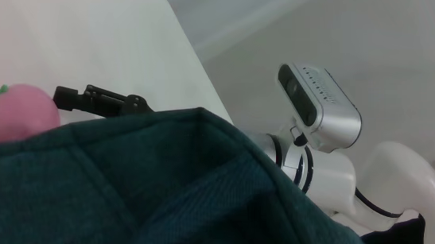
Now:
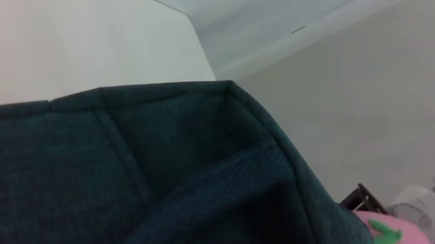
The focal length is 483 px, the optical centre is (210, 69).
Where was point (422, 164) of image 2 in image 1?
[413, 119]
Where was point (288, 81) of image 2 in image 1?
[274, 47]
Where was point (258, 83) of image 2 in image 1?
[245, 52]
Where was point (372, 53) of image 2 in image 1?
[357, 12]
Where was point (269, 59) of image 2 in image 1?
[253, 26]
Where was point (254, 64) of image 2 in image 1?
[238, 33]
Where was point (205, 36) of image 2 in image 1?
[183, 11]
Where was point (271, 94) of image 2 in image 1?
[258, 62]
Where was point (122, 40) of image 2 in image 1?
[89, 30]
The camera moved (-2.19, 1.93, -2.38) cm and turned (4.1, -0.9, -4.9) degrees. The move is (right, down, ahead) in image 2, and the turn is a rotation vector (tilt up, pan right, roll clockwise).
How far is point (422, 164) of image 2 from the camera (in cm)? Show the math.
Match in image 1: (413, 119)
Lens distortion: small
With the camera's turn undone = (413, 119) rotated by (-4.1, 0.9, 4.9) degrees = (418, 173)
Shift in y = 173 - 164 = 9 px, too small to triangulate
Depth ≈ 148.0 cm
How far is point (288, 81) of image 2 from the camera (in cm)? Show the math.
Match in image 1: (274, 47)
Lens distortion: small
With the camera's turn undone = (274, 47) rotated by (-4.1, 0.9, 4.9) degrees = (282, 87)
Shift in x = 282 - 288 = -6 px, too small to triangulate
Depth ≈ 155.3 cm
